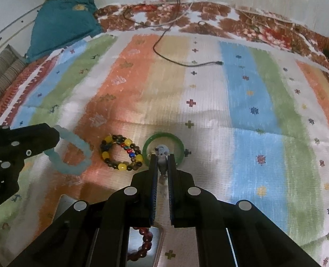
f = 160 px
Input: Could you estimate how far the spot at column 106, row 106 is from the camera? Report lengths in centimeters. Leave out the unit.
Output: 34.3
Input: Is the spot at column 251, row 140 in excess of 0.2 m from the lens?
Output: Yes
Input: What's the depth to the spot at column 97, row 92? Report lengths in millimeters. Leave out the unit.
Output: 368
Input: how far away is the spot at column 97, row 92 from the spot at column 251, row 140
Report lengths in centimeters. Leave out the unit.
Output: 36.1
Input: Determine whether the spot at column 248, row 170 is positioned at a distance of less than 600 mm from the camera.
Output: Yes
